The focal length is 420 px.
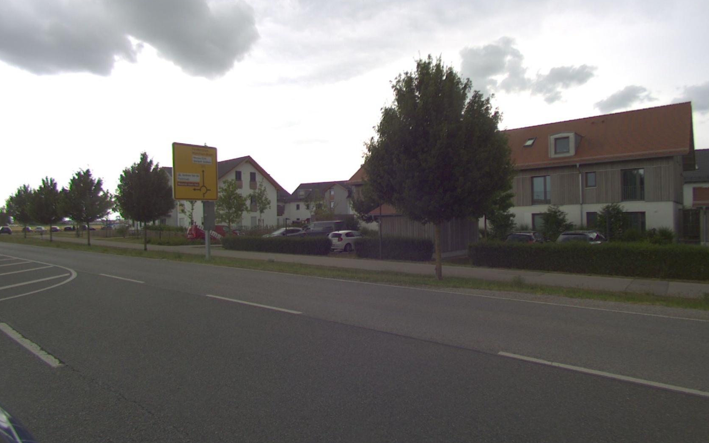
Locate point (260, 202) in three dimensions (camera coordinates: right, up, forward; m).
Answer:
(-11.28, 2.23, 50.21)

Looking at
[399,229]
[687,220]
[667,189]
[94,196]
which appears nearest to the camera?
[399,229]

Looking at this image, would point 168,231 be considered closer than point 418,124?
No

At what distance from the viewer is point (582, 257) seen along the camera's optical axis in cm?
1686

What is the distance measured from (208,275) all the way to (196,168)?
10.7 m

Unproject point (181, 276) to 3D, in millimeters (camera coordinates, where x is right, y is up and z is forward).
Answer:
(-5089, -1573, 12299)

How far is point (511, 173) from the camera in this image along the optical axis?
1385 cm

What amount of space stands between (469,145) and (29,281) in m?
12.8

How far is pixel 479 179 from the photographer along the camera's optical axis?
12961 mm

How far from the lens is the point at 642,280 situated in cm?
1449

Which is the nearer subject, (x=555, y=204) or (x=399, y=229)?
(x=399, y=229)

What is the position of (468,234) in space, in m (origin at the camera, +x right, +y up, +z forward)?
(6.84, -0.75, 25.60)

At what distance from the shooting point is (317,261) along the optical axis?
23141mm

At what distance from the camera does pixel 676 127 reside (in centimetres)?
2927

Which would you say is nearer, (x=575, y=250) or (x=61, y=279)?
(x=61, y=279)

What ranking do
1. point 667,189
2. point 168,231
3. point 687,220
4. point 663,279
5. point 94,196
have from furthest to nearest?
point 168,231 → point 94,196 → point 687,220 → point 667,189 → point 663,279

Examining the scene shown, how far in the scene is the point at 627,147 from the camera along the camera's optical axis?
2965cm

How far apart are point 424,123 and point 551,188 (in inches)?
925

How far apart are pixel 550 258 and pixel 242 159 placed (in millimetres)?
43874

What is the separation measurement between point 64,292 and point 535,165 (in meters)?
31.4

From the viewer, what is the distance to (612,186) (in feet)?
98.2

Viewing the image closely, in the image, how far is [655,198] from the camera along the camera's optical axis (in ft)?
93.3

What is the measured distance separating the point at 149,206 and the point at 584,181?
31.1m
